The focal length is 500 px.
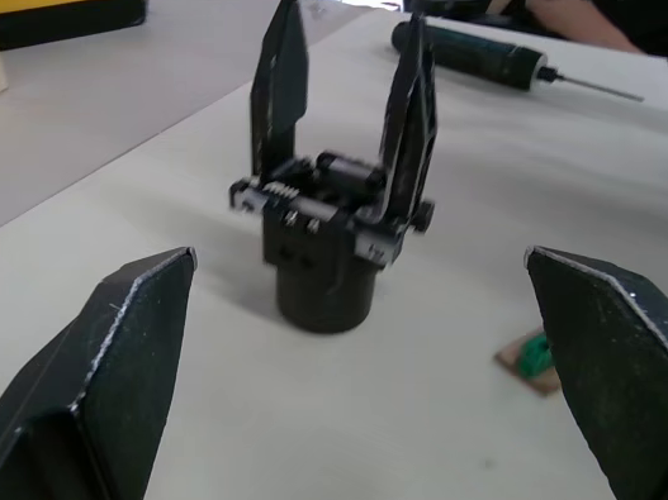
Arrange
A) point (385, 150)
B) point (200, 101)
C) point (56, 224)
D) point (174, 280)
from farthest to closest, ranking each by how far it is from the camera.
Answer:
point (200, 101), point (56, 224), point (385, 150), point (174, 280)

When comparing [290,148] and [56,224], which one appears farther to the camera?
[56,224]

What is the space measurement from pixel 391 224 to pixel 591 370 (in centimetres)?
11.6

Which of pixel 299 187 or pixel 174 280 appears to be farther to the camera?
pixel 299 187

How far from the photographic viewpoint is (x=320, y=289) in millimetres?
204

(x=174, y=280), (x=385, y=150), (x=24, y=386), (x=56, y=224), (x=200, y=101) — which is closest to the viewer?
(x=24, y=386)

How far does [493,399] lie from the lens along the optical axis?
21.0 centimetres

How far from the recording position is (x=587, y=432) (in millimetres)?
84

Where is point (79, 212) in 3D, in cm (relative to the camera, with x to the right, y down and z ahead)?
(-15.0, -2.2, 28.8)

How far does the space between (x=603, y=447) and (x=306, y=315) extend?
155 millimetres

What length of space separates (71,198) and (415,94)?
0.755ft

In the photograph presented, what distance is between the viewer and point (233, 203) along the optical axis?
0.701ft

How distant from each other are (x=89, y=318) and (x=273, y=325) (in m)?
0.17

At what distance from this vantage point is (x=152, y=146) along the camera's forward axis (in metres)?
0.35

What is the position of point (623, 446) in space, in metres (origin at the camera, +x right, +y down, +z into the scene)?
(0.042, 0.029, 0.074)

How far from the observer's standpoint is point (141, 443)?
0.243 ft

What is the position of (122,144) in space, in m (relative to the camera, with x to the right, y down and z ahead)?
(-0.152, -0.076, 0.351)

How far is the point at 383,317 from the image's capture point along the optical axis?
0.24 m

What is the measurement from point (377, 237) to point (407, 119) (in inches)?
1.80

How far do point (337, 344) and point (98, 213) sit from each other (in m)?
0.17

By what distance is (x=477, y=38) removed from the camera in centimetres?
50.5

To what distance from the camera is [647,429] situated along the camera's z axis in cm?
6.9
